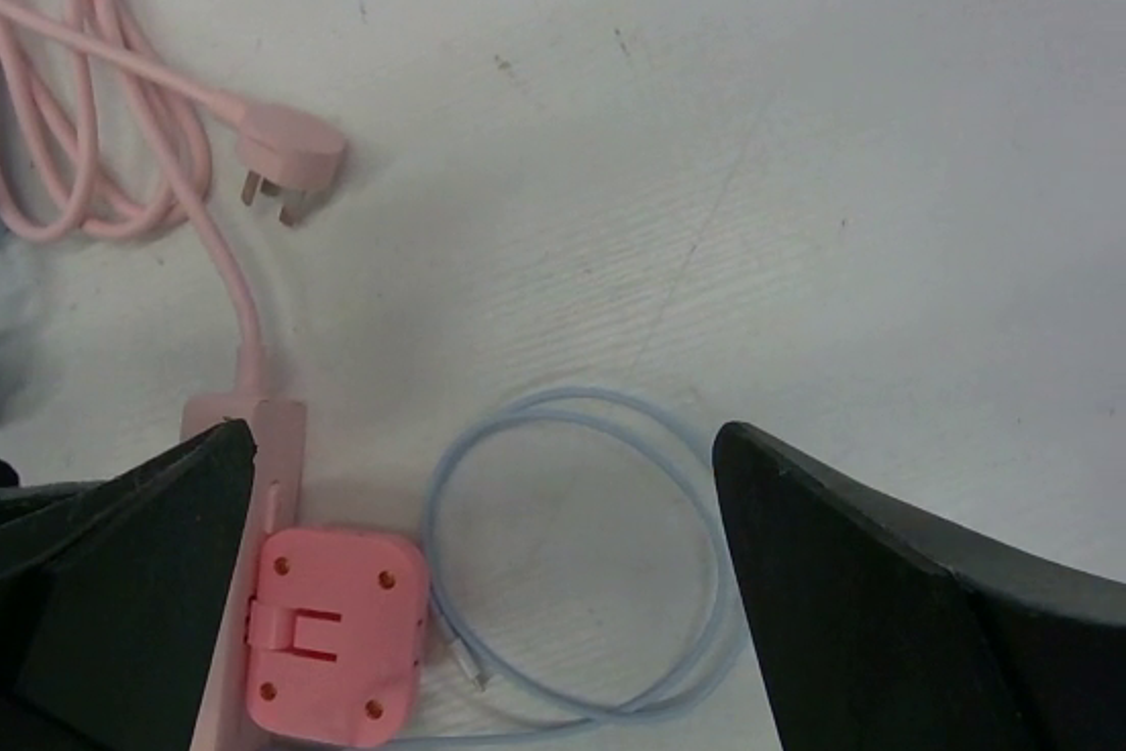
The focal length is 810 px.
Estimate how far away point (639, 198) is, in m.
0.277
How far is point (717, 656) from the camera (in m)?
0.266
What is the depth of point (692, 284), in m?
0.272
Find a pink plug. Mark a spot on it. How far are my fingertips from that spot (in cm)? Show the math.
Where the fingertips would meet: pixel (482, 444), depth ≈ 14.9 cm
Pink plug: pixel (296, 149), depth ≈ 27.2 cm
Forward = object depth − fingertip depth = 27.2 − 14.9 = 12.3 cm
Right of the fingertips ≈ -6.4 cm
Down from the fingertips ≈ -8.5 cm
Distance = √(forward² + right² + down²) = √(12.3² + (-6.4)² + (-8.5)²) = 16.3 cm
